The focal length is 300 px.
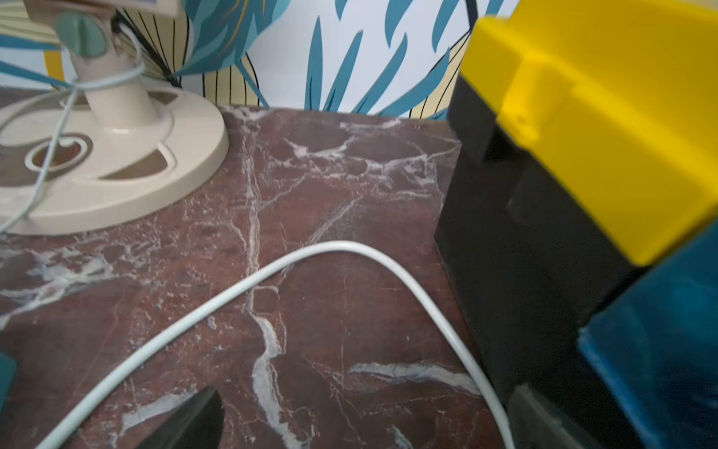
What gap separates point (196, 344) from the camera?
188mm

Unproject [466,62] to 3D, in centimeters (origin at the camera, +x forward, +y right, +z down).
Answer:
(16.7, 6.0, -8.4)

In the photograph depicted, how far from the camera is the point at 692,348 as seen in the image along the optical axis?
0.226 feet

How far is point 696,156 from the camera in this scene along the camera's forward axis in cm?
7.3

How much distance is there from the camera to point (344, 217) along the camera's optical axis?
277mm

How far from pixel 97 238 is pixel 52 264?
0.030 m

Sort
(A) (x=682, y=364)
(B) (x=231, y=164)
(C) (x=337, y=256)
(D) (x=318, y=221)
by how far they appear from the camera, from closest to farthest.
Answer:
(A) (x=682, y=364), (C) (x=337, y=256), (D) (x=318, y=221), (B) (x=231, y=164)

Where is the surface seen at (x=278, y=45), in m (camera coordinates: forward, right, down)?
(0.395, -0.104, -0.216)

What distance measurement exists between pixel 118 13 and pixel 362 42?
0.259 m

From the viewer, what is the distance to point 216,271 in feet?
0.741

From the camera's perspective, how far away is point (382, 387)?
179 mm

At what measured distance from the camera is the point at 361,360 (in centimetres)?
18.9

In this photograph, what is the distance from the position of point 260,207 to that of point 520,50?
0.737 ft

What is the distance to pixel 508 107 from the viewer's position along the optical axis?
13.2 cm

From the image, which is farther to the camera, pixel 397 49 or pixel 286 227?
pixel 397 49

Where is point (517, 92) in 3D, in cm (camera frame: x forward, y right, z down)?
(12.9, 6.9, -5.3)

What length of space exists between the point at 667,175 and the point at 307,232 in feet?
0.733

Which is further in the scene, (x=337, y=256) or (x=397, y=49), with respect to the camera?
(x=397, y=49)

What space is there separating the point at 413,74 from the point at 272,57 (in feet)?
0.635

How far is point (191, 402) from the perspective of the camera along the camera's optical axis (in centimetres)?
8.3

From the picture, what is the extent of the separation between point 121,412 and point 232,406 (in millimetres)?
57

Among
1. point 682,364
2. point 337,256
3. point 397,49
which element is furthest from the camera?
point 397,49
